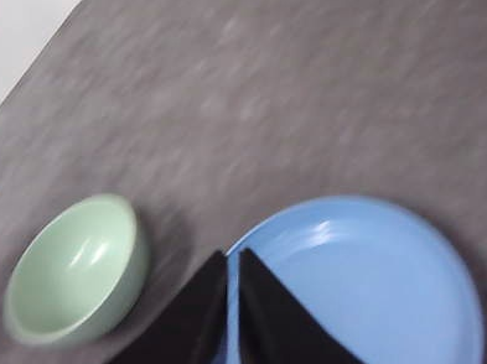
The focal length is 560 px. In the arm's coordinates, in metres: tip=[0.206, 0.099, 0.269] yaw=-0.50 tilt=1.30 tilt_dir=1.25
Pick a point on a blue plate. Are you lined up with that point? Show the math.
Blue plate: pixel (369, 310)
Where the gripper would land, going straight down: below the image
Offset right in the image ≈ -0.039 m
Offset up in the image ≈ 0.137 m
Image right, in the arm's axes = (cos(yaw), sin(yaw)) = (cos(-0.50), sin(-0.50)) = (0.878, -0.479)
Image up, in the arm's axes = (-sin(yaw), cos(yaw)) = (0.479, 0.878)
Move = offset right · image right + offset up · image up = -0.039 · (0.878, -0.479) + 0.137 · (0.479, 0.878) = (0.031, 0.139) m
Goal = tip + move = (0.206, 0.099) + (0.031, 0.139) = (0.237, 0.238) m
Length of the move = √(0.031² + 0.139²) = 0.142 m
Lined up (within 0.02 m)? 0.142 ≥ 0.02, so no
